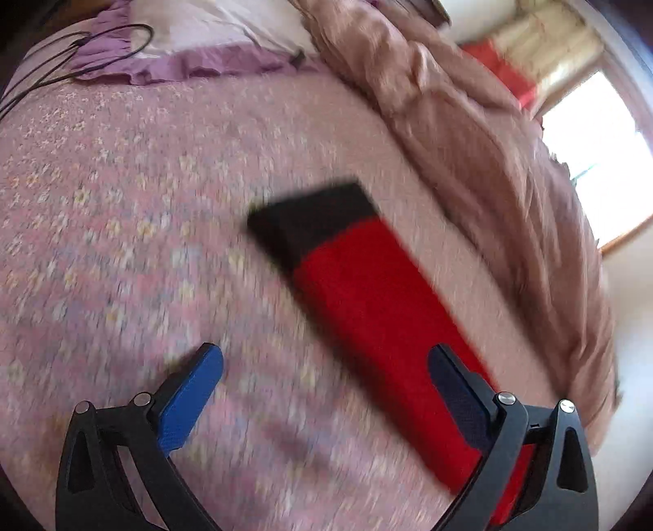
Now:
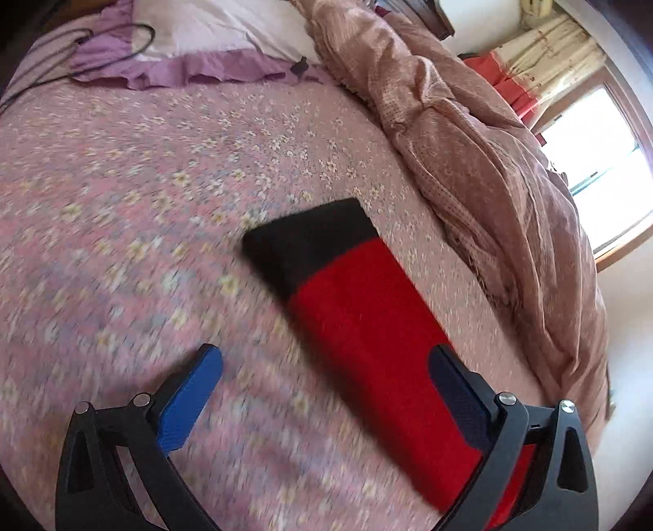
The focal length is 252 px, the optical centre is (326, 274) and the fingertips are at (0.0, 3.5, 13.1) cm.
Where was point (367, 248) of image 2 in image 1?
[369, 227]
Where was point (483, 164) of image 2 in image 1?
[483, 148]
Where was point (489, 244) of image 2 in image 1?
[491, 226]
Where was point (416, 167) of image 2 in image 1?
[416, 150]
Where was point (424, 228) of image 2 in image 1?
[426, 209]
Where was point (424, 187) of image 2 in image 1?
[424, 170]
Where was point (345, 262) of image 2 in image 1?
[348, 238]
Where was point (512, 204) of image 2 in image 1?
[512, 187]
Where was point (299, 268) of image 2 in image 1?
[302, 243]
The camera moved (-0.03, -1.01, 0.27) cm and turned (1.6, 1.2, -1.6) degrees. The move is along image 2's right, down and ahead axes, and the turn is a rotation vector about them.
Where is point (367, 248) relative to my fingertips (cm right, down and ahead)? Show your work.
In image 1: (369, 227)
Lens distortion: too large to triangulate
Estimated depth ≈ 16.7 cm
Right of the camera = (x - centre x) * depth / focal length = (367 - 326) * 16.7 / 252 = 2.7 cm
Down from the camera = (y - centre y) * depth / focal length = (248 - 274) * 16.7 / 252 = -1.7 cm
From the fingertips = (right, down, depth) - fingertips = (2.7, -1.7, 16.7) - (0.0, 3.5, 13.1) = (2.7, -5.2, 3.6) cm
Would the fingertips close on that exact spot? no
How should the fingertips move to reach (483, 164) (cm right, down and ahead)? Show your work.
In image 1: (483, 148)
Lens distortion: too large to triangulate
Estimated depth ≈ 23.4 cm
Right of the camera ≈ 18.6 cm
Down from the camera ≈ -13.0 cm
From the fingertips = (right, down, depth) - fingertips = (18.6, -13.0, 23.4) - (0.0, 3.5, 13.1) = (18.6, -16.5, 10.3) cm
Would the fingertips close on that exact spot? no
